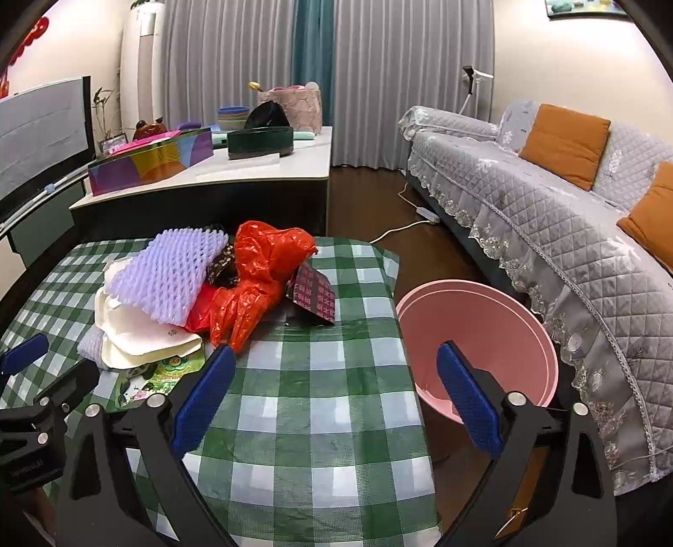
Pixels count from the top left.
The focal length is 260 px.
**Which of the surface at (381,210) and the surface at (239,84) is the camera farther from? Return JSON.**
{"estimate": "surface at (239,84)"}

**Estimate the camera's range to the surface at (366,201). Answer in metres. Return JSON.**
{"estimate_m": 1.462}

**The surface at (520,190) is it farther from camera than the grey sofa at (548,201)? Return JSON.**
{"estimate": true}

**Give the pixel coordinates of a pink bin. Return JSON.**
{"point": [484, 329]}

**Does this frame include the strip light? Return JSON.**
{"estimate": false}

